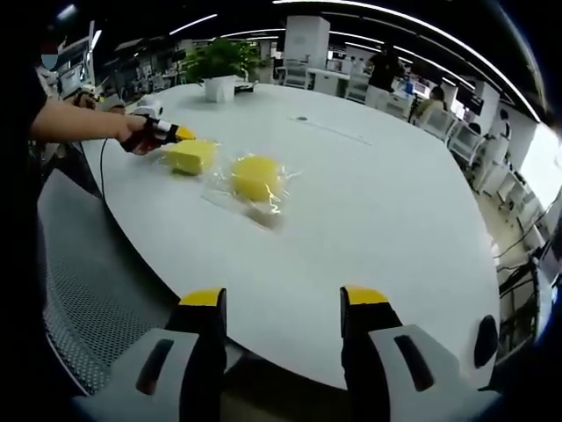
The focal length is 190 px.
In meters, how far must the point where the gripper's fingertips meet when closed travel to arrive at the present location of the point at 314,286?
0.093

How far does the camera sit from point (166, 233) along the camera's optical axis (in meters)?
0.243

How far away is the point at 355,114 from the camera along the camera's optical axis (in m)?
0.704

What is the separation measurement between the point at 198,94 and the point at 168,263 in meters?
1.107

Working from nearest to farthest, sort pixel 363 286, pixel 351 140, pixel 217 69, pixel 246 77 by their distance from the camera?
pixel 363 286, pixel 351 140, pixel 217 69, pixel 246 77

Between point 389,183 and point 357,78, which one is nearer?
point 389,183

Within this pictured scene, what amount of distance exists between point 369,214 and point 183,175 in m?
0.364

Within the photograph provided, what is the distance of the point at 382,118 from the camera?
0.747 m

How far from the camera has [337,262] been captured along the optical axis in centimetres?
23.1

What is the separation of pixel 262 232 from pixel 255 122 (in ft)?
1.374

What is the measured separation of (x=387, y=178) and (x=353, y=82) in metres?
3.045

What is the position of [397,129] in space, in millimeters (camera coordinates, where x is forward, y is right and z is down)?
(661, 512, -349)

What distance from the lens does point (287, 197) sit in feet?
1.021

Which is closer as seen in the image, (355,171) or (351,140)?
(355,171)

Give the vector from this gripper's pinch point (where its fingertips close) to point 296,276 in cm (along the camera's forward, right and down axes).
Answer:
(8.8, 0.6, 2.8)

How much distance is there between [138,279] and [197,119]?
0.587m

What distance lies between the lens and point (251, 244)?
9.61 inches

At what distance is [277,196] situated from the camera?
12.22 inches

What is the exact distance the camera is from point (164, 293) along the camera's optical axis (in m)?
0.184

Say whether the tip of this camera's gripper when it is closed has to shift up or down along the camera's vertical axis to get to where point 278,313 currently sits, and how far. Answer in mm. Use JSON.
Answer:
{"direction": "down", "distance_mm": 62}

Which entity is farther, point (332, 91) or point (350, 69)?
point (350, 69)

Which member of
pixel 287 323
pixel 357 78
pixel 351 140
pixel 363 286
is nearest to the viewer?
pixel 287 323

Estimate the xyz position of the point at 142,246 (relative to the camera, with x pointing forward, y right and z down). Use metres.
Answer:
(0.221, -0.214, 0.059)

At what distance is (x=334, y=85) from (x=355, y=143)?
281.8 centimetres

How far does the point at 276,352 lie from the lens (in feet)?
0.493

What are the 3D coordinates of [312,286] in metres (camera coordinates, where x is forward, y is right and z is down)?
(0.207, 0.036, 0.094)

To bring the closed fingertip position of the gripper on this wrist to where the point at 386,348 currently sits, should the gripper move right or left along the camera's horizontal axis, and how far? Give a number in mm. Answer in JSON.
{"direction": "right", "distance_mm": 28}
